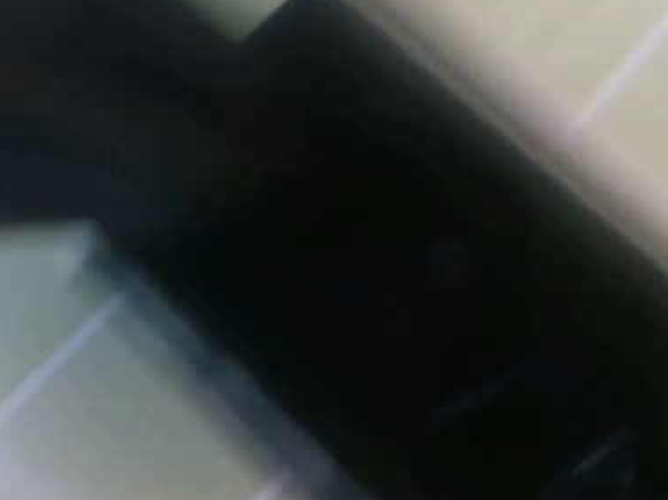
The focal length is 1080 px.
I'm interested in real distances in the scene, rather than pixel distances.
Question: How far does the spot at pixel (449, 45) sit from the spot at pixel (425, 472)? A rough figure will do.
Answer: 9 centimetres.

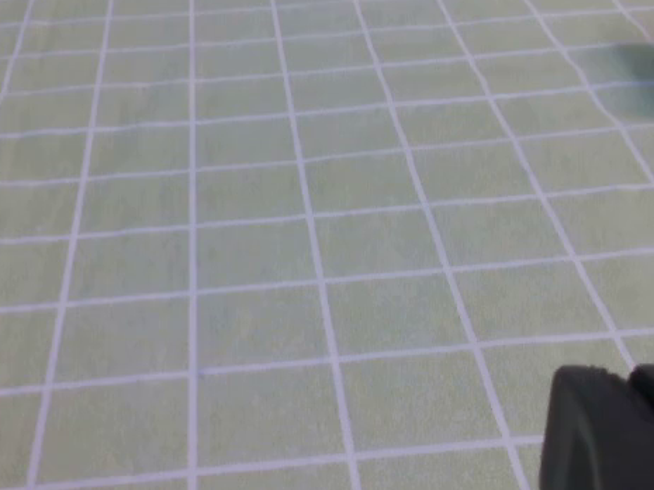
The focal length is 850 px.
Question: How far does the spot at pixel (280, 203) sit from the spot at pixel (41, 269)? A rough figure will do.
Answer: 10 centimetres.

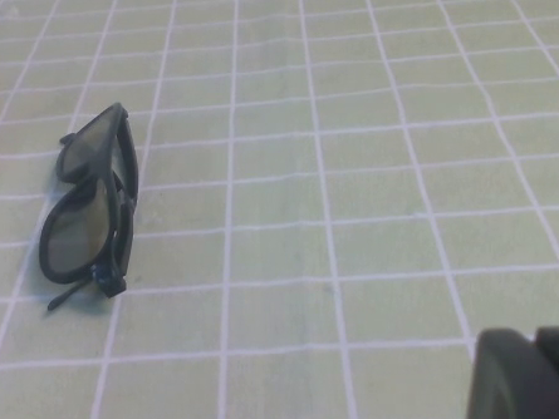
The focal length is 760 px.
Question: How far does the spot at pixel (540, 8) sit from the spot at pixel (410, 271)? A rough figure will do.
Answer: 26 centimetres.

